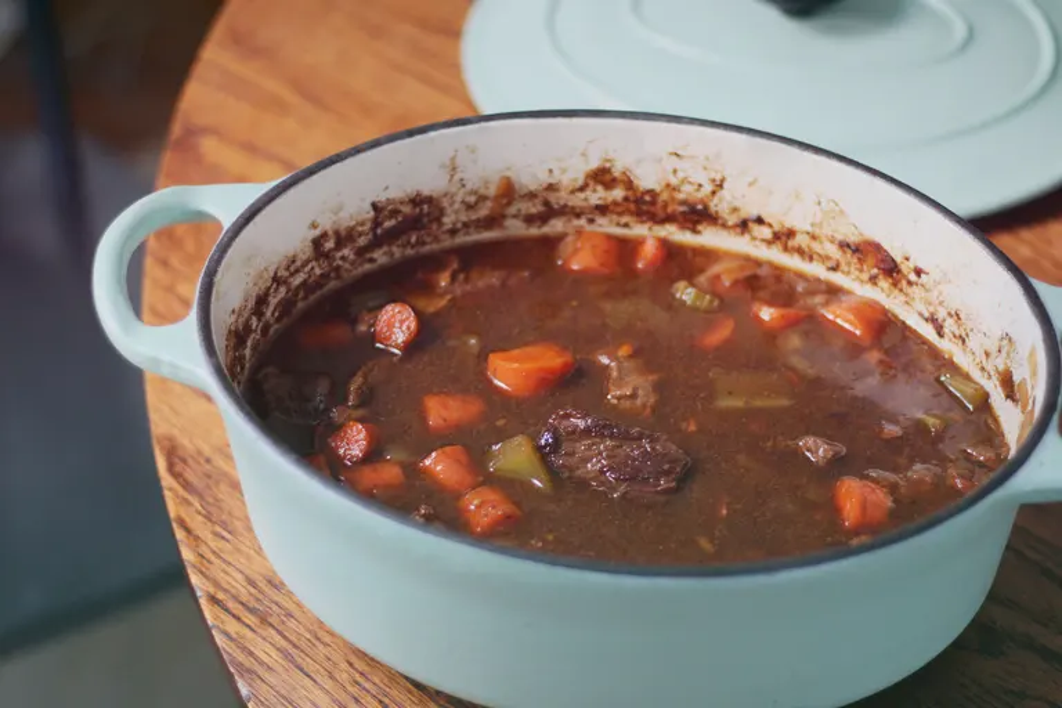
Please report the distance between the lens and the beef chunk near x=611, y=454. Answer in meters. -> 0.630
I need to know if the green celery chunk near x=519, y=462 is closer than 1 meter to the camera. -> Yes.
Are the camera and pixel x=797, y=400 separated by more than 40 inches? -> No.
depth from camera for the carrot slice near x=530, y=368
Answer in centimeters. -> 68.3
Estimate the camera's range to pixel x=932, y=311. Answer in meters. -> 0.696
